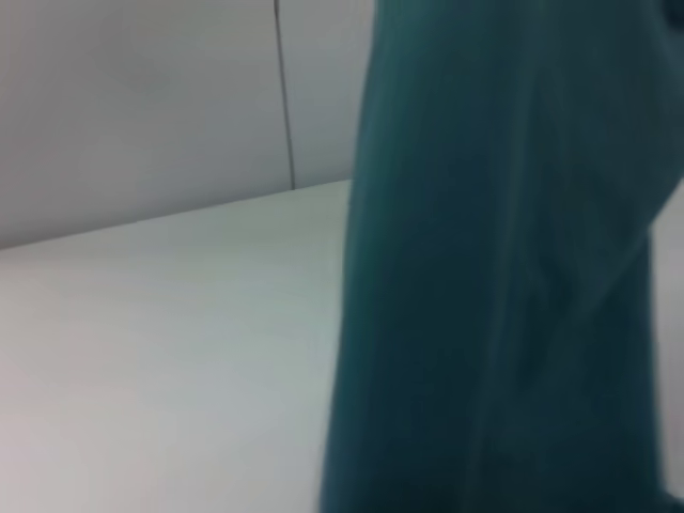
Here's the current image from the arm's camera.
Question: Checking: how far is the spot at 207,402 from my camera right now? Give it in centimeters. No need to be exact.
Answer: 36

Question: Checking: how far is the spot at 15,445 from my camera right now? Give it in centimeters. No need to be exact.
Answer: 34

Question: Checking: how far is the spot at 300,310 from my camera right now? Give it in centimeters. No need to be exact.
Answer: 45

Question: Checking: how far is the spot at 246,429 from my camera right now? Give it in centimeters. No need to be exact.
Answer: 33

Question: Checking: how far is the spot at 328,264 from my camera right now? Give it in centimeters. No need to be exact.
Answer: 51

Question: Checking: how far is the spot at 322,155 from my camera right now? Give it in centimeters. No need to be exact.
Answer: 71

